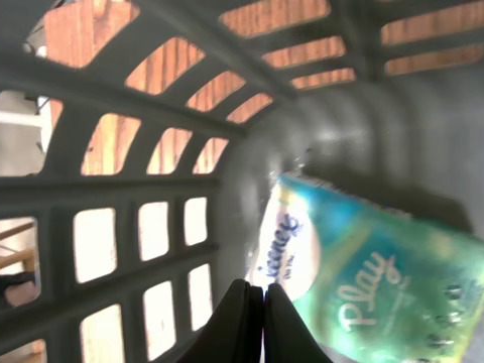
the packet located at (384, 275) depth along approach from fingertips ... 10 mm
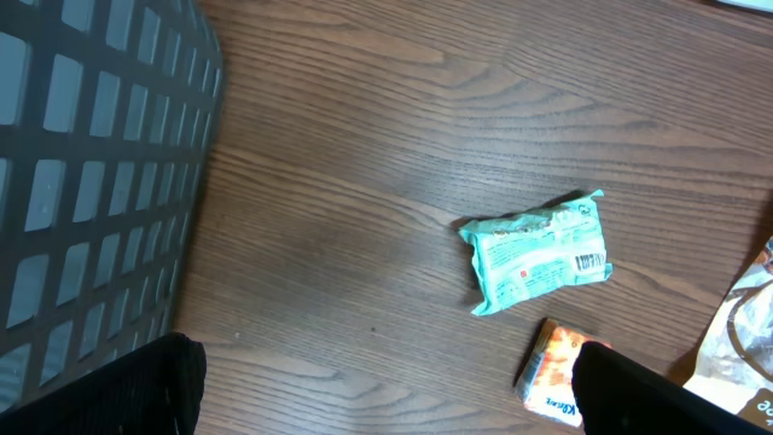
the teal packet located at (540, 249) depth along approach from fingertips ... 198 mm
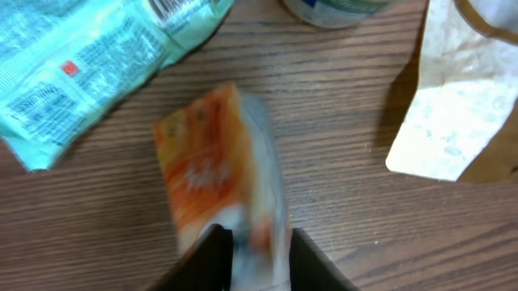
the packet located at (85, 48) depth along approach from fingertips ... 49 mm
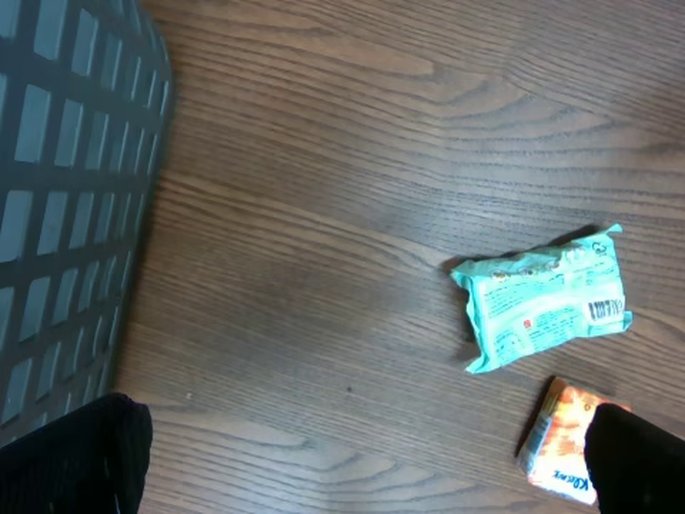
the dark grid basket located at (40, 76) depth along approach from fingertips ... 97 mm
